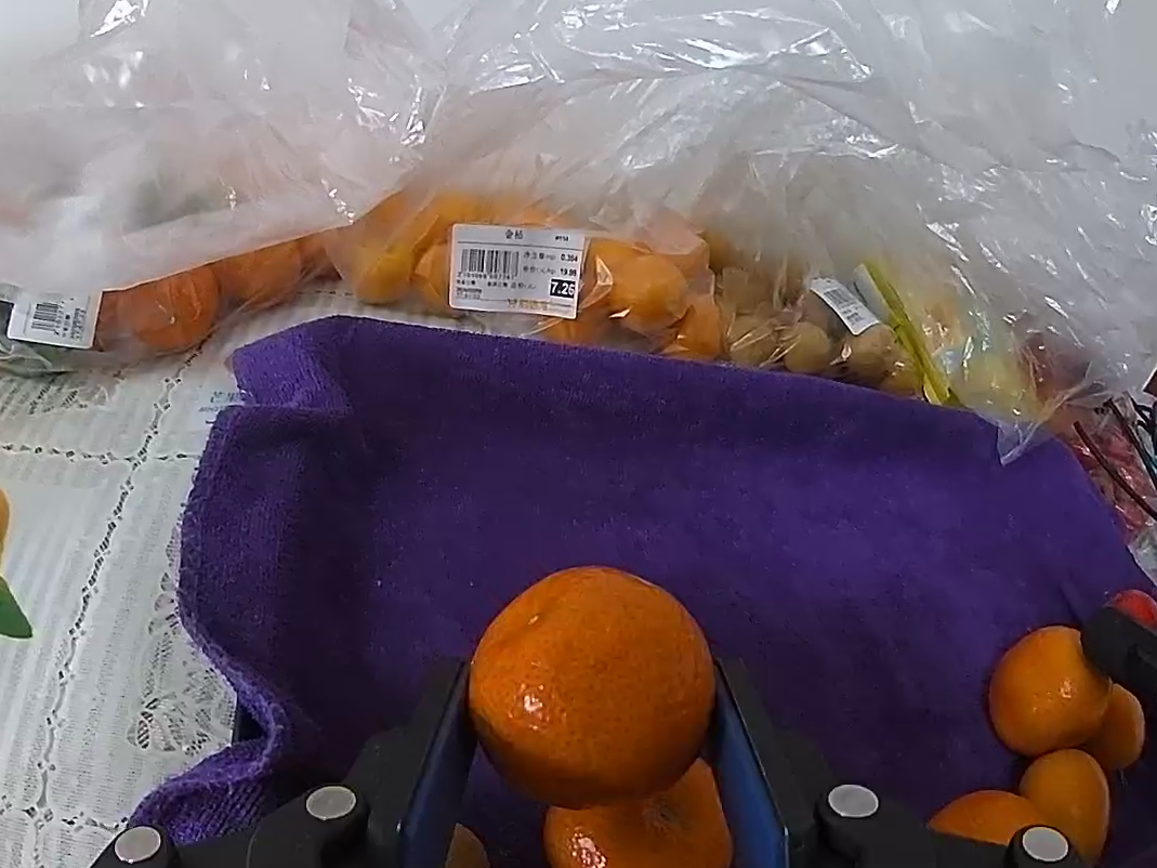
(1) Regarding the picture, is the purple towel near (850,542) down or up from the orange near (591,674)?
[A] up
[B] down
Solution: A
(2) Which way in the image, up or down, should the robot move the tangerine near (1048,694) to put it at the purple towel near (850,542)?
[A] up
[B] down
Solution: A
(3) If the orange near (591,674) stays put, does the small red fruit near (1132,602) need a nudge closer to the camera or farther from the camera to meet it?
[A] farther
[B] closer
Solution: B
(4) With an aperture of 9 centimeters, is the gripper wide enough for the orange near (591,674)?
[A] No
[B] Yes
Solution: B
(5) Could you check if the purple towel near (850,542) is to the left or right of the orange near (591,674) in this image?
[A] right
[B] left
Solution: A
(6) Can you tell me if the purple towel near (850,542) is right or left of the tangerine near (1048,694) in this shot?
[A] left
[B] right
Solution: A
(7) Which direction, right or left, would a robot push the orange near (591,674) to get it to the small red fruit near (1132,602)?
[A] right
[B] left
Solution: A
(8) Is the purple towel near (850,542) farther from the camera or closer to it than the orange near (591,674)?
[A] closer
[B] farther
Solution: B
